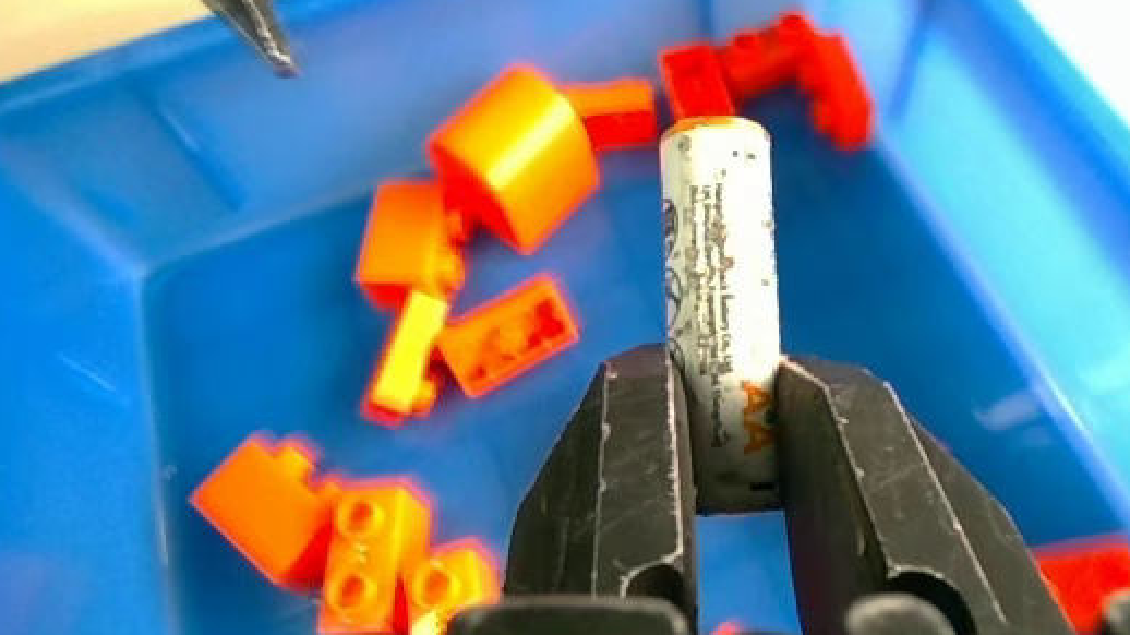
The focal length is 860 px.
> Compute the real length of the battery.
Probably 5cm.
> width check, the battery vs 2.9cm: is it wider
No.
